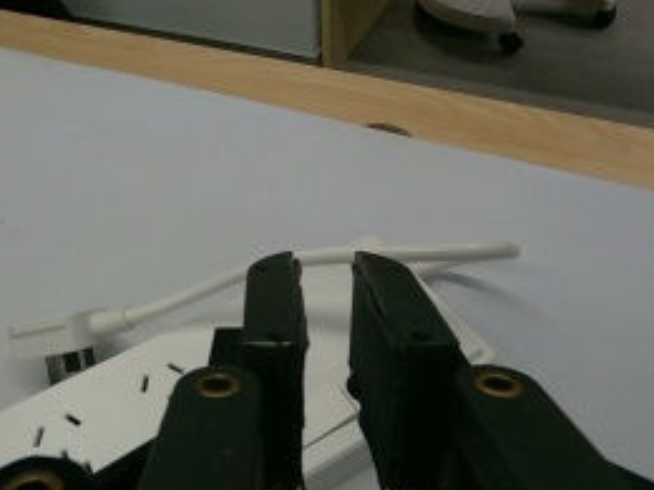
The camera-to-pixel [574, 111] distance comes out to 57.0 inches.
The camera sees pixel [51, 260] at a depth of 11.5 inches.
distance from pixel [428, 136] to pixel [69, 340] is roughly 11.1 inches
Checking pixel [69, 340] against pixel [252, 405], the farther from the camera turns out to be pixel [69, 340].
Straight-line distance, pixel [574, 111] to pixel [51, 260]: 56.4 inches.
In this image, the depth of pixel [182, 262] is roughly 11.5 inches.
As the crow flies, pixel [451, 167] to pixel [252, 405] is 11.8 inches.
